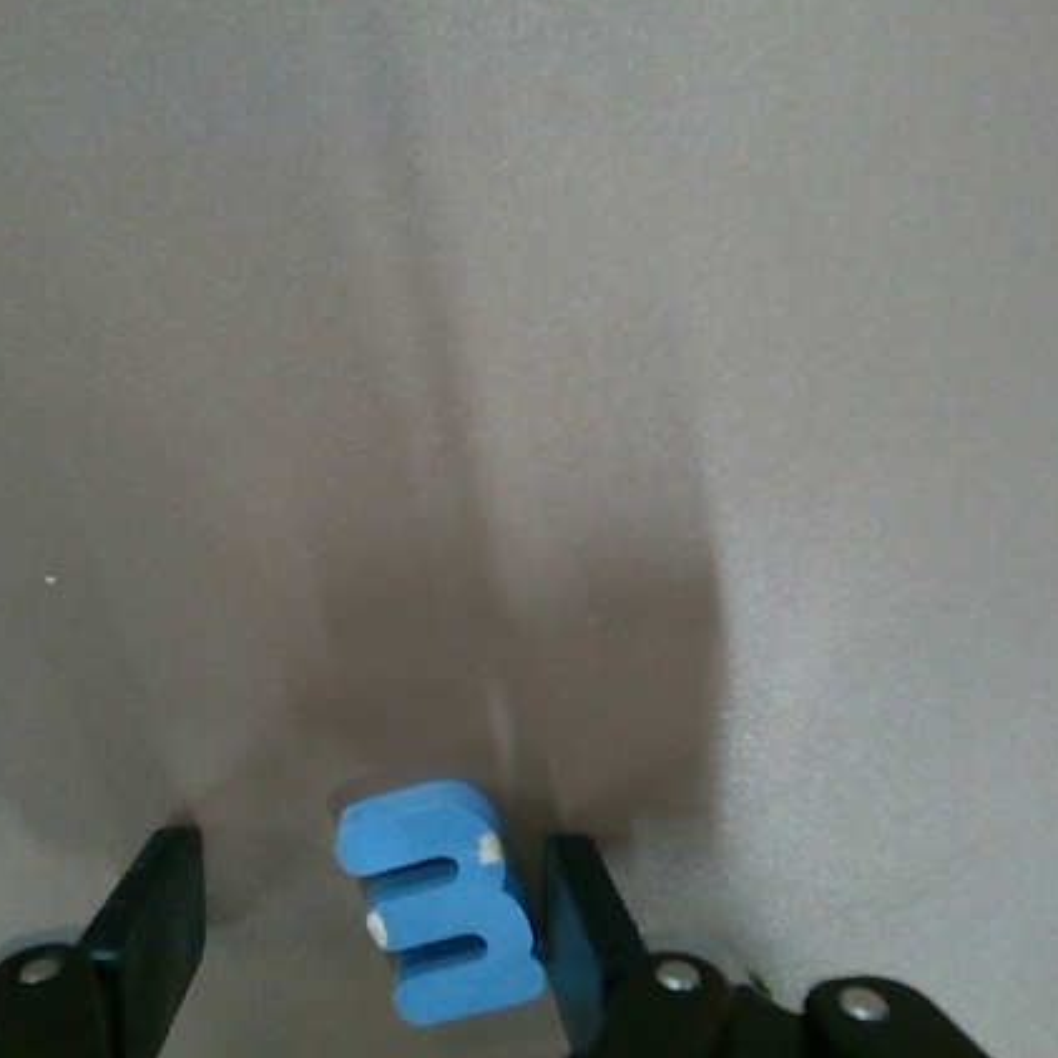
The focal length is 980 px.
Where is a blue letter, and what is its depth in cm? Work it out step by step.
Position in the image: (441, 900)
Edges: (403, 789), (474, 1015)
Apparent size = √((474 − 403)² + (1015 − 789)²) = 237 px
Actual size ≈ 3.7 cm
Depth = focal length × actual size ÷ apparent size = 980 × 3.7 ÷ 237 = 15.3 cm
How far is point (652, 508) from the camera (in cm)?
13.5
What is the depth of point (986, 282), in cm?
12.6
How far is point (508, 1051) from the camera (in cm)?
15.9
